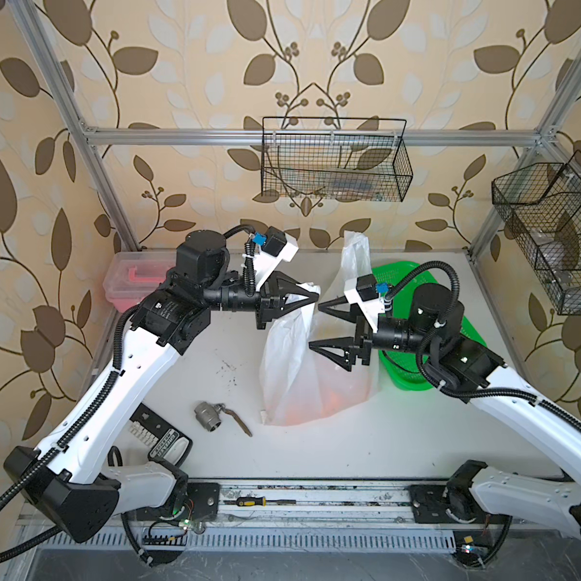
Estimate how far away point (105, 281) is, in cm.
101.0
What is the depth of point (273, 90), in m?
0.866
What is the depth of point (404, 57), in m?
0.815
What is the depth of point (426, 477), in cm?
78.8
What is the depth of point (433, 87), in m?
0.865
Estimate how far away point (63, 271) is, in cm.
88.9
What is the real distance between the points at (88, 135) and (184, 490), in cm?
88.6
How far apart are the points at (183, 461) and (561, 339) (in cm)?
96.2
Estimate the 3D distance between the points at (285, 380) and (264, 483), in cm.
27.3
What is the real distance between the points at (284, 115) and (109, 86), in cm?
43.1
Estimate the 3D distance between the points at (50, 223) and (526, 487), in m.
1.087
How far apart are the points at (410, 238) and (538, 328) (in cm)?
46.1
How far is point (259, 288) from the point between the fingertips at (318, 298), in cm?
10.3
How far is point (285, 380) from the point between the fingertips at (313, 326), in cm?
12.9
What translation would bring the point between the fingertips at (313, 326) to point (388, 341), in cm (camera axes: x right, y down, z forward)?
11.6, 1.7, -5.7
